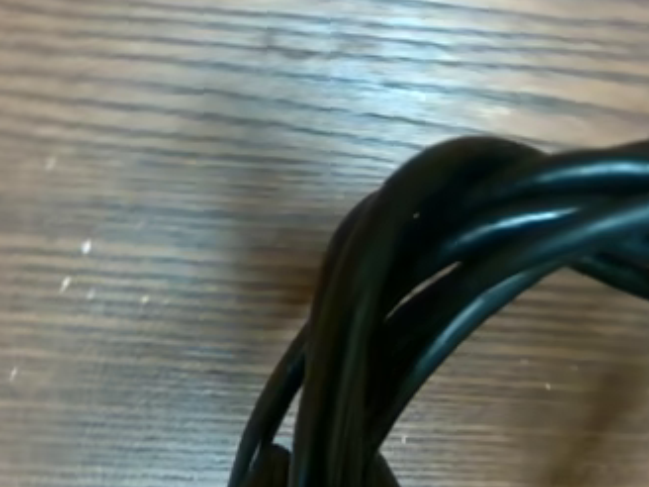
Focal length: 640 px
Please report the distance between the lens and the point at x=222, y=143. Report lengths in meters. Just the number. Answer: 0.165
I'd like to know the distance between the point at x=333, y=159 and the point at x=622, y=6. Report lengths in meters. Just the number. Answer: 0.086
How distant is the point at x=222, y=143 from the point at x=400, y=446? Report lengths in meters. Just the number. Answer: 0.095
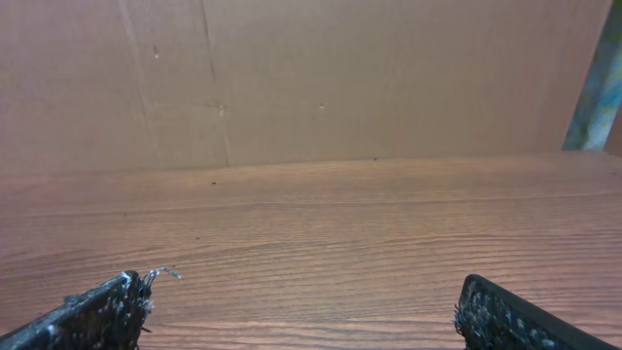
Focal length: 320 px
Please report the distance between the lens and the point at x=239, y=88. Report lengths in meters. Just the number. Answer: 0.586
I'd like to know the distance between the point at x=162, y=102 and the point at x=44, y=154. Report lengths in meters. Just the number. Answer: 0.290
How distant is the point at x=154, y=169 from the point at x=155, y=143? Report lengths in meters. Just the number. Answer: 0.060
